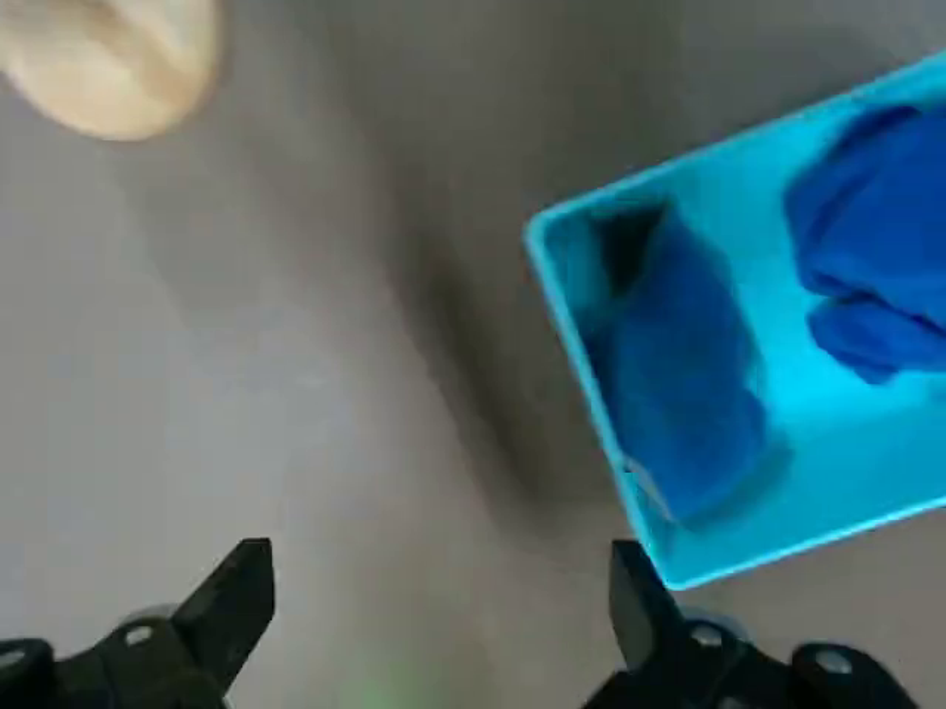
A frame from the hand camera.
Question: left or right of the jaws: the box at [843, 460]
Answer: right

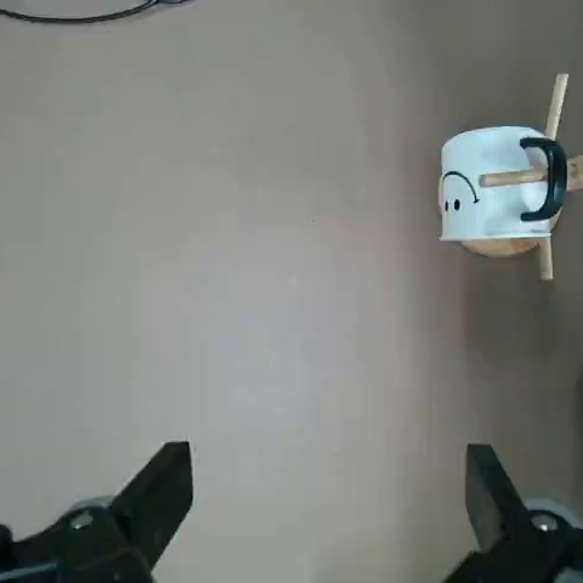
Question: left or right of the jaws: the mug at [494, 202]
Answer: right

